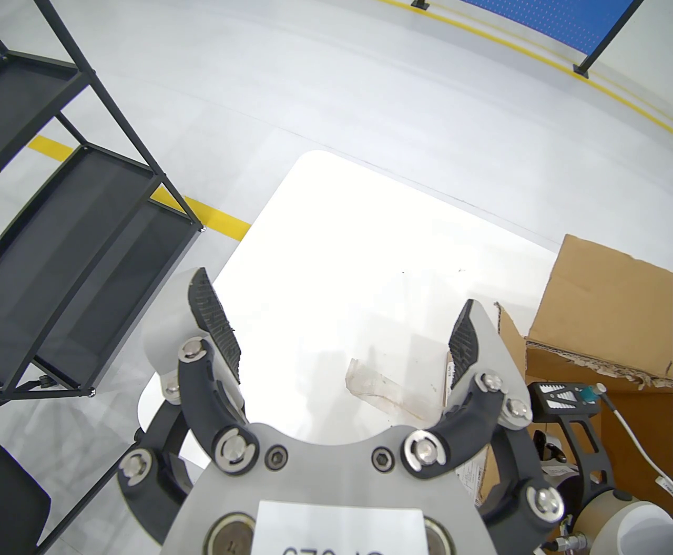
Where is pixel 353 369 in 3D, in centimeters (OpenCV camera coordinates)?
(4.1, 13.6, 39.9)

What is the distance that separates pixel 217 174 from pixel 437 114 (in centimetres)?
134.2

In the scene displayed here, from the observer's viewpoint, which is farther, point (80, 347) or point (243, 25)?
point (243, 25)

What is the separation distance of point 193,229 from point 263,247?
80.0cm

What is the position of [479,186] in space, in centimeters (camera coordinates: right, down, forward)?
(83.1, -53.0, 133.7)

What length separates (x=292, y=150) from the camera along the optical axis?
1322 mm

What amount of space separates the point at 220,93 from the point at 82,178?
1.00m

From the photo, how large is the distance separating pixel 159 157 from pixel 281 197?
46.49 inches

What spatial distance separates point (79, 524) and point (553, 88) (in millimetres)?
3546

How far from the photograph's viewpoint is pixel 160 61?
1501 millimetres

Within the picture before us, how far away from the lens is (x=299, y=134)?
1.37 metres

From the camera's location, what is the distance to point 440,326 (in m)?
0.43

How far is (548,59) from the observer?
71.22 inches

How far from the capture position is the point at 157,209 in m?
1.12

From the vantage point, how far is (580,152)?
4.827ft

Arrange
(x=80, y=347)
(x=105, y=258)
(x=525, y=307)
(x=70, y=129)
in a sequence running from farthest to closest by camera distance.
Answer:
(x=105, y=258), (x=80, y=347), (x=70, y=129), (x=525, y=307)

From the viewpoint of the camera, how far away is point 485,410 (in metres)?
0.07

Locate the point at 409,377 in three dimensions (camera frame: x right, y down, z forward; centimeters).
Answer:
(13.3, 15.1, 40.2)

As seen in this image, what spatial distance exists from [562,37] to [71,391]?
3.66m

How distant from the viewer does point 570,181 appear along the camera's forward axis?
1389mm

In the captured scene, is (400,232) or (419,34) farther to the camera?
(419,34)

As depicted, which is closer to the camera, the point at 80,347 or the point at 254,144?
the point at 80,347

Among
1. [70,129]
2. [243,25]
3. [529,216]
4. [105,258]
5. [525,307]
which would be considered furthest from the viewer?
[243,25]
